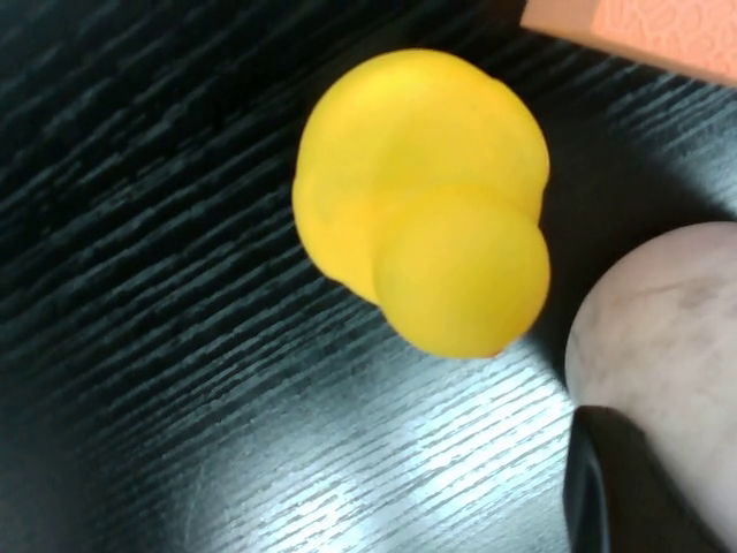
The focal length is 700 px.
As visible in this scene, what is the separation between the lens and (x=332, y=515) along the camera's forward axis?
6.31 inches

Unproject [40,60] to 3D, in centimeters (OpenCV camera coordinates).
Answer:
(-5.6, -3.8, 12.1)

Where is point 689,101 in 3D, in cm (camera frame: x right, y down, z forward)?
(6.2, -3.5, 13.7)

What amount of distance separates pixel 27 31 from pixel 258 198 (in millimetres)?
47

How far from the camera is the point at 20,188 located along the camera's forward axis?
5.05 inches

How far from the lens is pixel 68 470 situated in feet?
0.488

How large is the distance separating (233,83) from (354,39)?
2.3 cm

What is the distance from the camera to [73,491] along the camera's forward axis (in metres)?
0.151

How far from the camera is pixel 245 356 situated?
145 mm

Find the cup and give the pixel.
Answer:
(674, 317)

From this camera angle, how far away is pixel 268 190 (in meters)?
0.133

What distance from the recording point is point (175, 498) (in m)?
0.154

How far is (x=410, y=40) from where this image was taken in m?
0.127

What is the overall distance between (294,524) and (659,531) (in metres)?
0.099

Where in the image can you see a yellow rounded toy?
(426, 265)

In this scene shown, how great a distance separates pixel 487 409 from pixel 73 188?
96 mm
